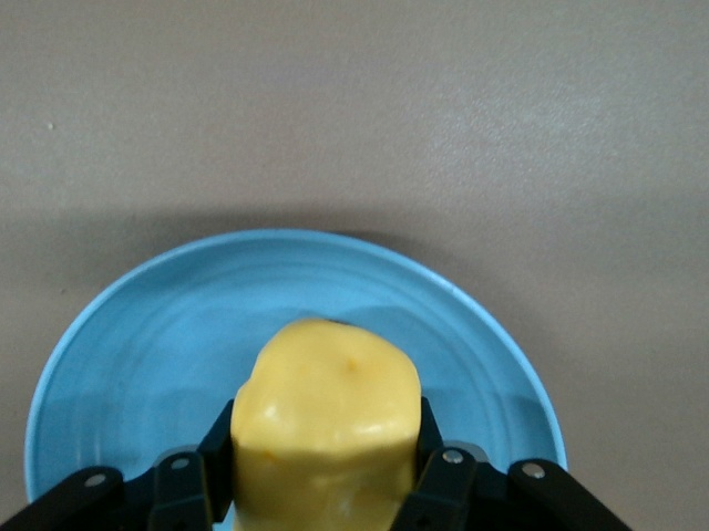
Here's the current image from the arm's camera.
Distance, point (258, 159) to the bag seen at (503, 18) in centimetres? bag not found
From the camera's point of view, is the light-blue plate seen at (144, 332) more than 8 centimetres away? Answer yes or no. yes
